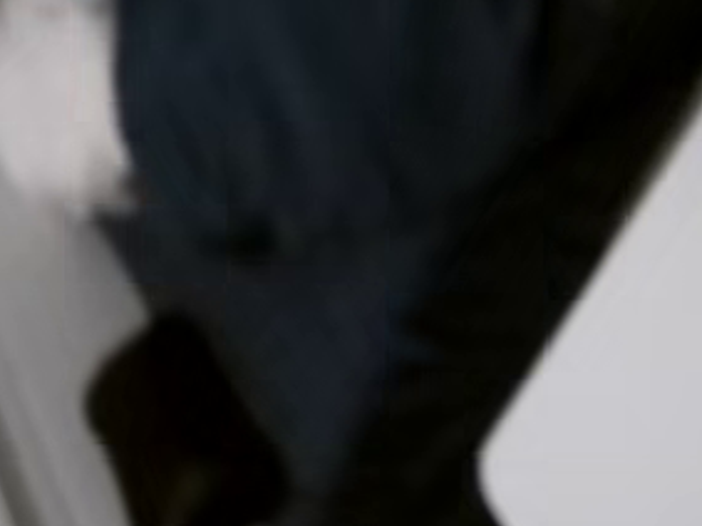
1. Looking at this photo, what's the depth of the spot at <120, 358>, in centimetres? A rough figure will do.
105 cm
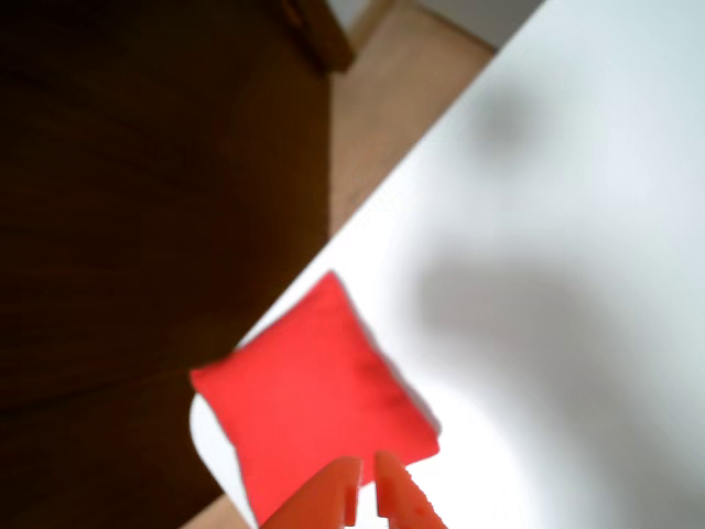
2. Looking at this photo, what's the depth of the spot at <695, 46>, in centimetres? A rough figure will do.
17 cm
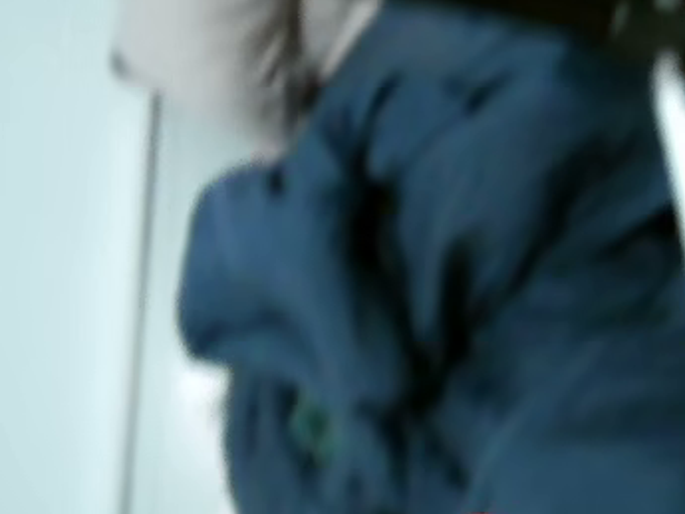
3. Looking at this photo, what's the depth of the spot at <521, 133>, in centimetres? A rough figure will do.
49 cm
